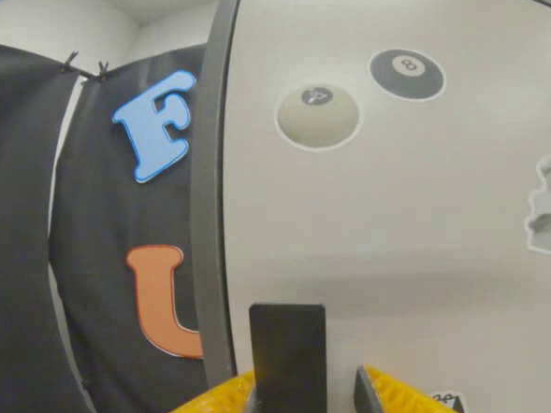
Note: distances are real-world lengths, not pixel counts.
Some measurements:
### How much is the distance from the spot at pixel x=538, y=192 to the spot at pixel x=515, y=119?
Approximately 2.1 inches.

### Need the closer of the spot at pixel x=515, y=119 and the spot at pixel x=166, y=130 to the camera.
The spot at pixel x=515, y=119.

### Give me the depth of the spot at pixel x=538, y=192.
Approximately 4.9 inches.

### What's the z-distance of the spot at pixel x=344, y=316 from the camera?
Approximately 5.1 inches.

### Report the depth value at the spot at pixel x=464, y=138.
Approximately 5.4 inches.

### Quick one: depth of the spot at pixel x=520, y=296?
Approximately 4.5 inches.

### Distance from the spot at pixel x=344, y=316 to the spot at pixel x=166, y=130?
Approximately 35.3 inches.

